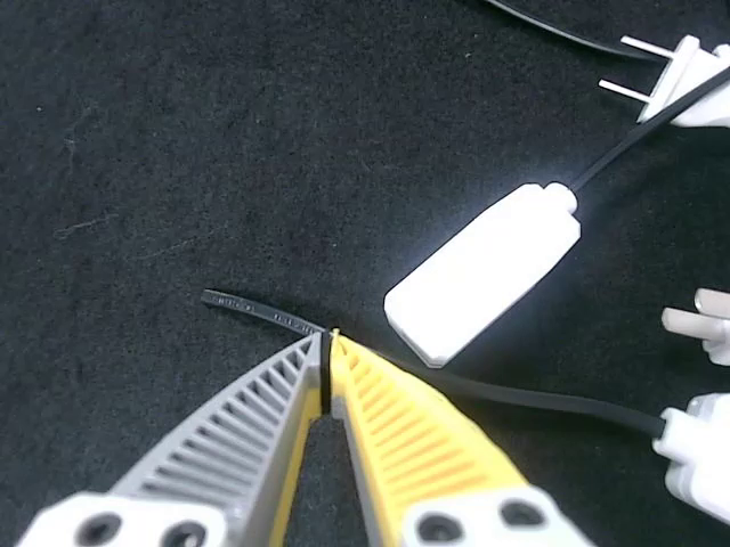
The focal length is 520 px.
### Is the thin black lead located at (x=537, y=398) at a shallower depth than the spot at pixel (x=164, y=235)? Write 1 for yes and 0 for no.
1

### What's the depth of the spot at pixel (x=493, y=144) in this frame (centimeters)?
15.8

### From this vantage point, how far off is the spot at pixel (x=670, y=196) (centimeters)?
14.9

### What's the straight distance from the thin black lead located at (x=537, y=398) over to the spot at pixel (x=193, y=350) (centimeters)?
9.8

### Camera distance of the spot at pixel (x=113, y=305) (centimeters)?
15.8

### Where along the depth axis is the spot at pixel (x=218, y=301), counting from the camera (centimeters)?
15.5

